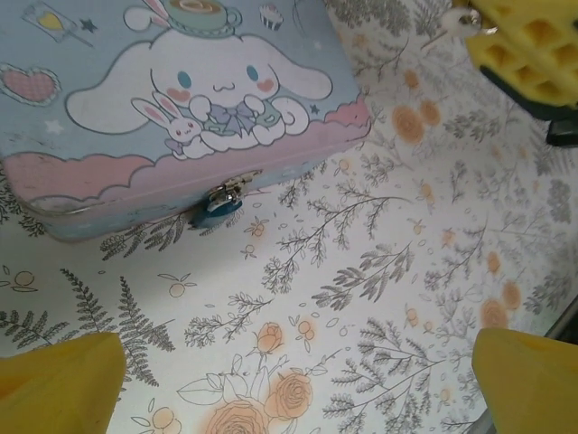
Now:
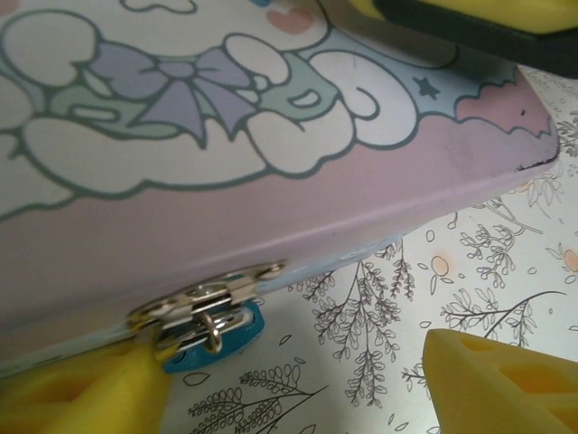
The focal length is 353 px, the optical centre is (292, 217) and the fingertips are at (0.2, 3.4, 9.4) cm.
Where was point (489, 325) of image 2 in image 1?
[360, 201]
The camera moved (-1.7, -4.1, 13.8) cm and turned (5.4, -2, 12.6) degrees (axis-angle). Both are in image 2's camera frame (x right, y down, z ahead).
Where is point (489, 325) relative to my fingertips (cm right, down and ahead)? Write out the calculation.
In image 1: (360, 201)
Lens distortion: small
Without the rotation = (360, 201) rotated by (-5.4, 2, -12.6) degrees = (371, 218)
Shift in x = 371 - 489 = -118 px
Pixels from centre = 371 - 292 = 79 px
Depth = (focal length * move right - pixels from centre * move ahead) / shift = (353 * (-1.7) - 79 * 13.8) / (-118) = (-600.1 - 1090.2) / (-118) = -1690.3 / (-118) = 14.3 cm
Right of the camera = (x - centre x) * depth / focal length = (489 - 292) * 14.3 / 353 = 8.0 cm
Down from the camera = (y - centre y) * depth / focal length = (325 - 217) * 14.3 / 353 = 4.4 cm
Offset = (right, down, depth) - fingertips = (8.0, 4.4, 14.3) - (0.2, 3.4, 9.4) = (7.8, 1.0, 4.9) cm
Between the fingers? no
